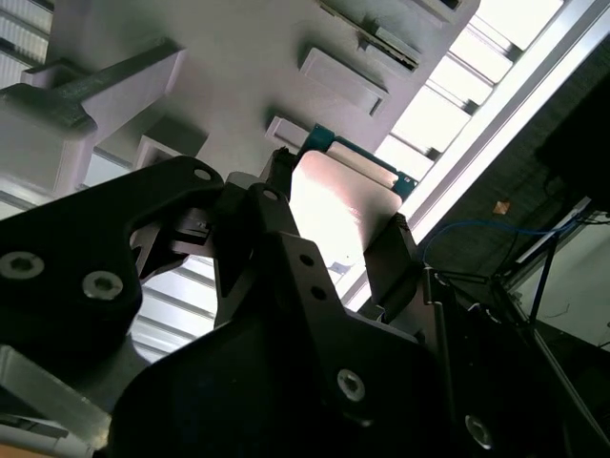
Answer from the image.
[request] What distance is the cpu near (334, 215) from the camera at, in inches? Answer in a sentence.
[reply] The cpu near (334, 215) is at a depth of 5.8 inches.
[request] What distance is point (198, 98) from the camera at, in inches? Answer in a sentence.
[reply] Point (198, 98) is at a depth of 9.8 inches.
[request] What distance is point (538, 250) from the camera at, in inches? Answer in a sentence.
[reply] Point (538, 250) is at a depth of 41.4 inches.
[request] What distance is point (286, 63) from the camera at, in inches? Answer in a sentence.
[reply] Point (286, 63) is at a depth of 9.3 inches.
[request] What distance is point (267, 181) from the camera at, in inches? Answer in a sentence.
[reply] Point (267, 181) is at a depth of 5.0 inches.
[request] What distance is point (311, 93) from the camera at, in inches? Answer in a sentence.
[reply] Point (311, 93) is at a depth of 9.7 inches.
